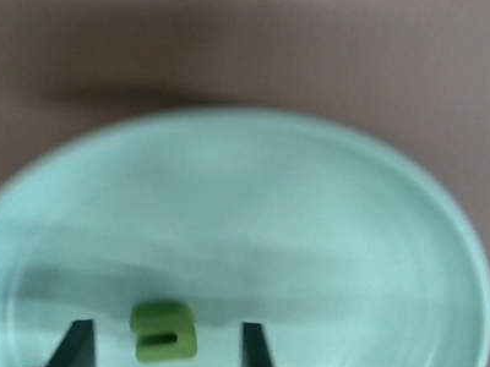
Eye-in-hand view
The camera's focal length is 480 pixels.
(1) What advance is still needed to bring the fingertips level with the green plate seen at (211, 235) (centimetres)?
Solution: roughly 1.5 centimetres
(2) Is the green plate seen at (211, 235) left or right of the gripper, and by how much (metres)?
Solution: right 0.015 metres
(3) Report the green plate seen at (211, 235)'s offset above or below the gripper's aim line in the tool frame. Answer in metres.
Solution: up 0.036 metres
